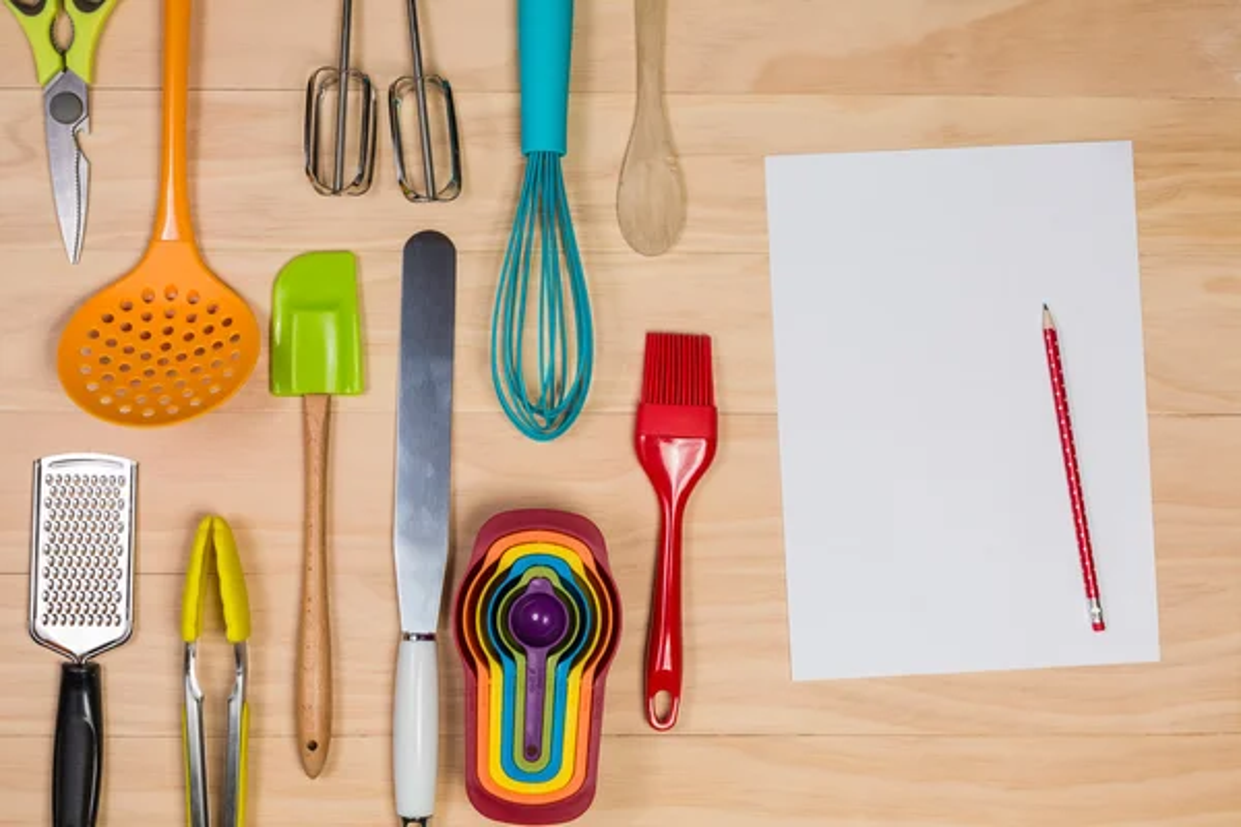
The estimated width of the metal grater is 0.06 m.
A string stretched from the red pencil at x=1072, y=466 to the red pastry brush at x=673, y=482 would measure 0.23 m.
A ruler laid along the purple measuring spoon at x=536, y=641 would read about 0.10 m.
